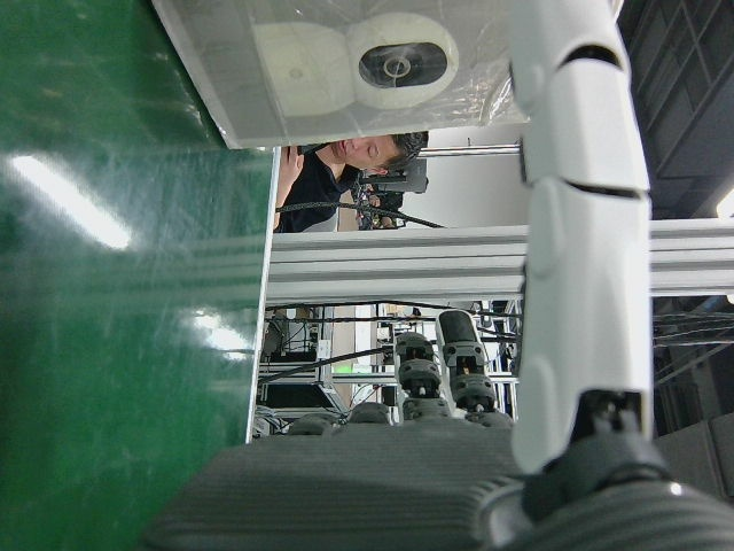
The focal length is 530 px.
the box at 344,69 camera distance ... 230 millimetres.
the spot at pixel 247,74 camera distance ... 224 millimetres.
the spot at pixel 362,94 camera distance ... 247 millimetres.
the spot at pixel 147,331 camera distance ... 175 millimetres.
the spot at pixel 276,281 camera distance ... 438 millimetres.
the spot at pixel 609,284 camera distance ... 67 millimetres.
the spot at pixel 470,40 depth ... 218 millimetres.
